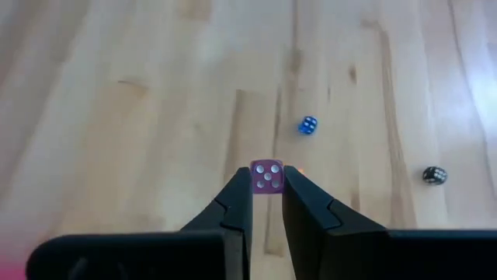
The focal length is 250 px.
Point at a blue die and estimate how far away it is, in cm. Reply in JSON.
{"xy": [307, 125], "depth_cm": 24.6}
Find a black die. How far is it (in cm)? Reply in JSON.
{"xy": [434, 175], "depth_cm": 24.0}
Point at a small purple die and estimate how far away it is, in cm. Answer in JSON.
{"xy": [266, 176], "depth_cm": 10.4}
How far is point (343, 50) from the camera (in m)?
0.295
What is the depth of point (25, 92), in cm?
24.2
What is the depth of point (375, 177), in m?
0.247
